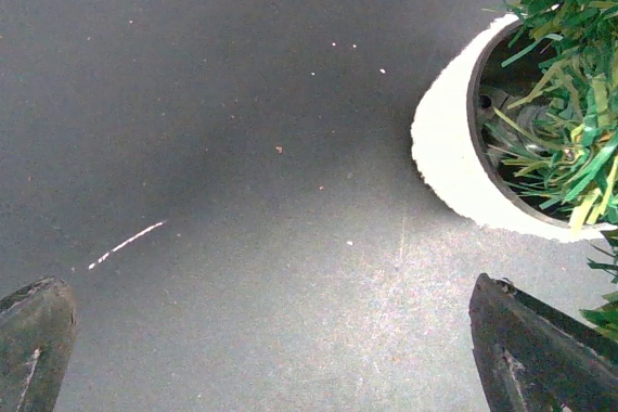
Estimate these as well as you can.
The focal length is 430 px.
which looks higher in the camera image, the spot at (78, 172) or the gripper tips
The spot at (78, 172).
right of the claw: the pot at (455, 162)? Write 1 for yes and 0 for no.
1
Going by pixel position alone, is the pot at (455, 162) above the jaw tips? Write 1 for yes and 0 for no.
1.
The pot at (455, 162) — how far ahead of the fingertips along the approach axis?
10.0 cm.
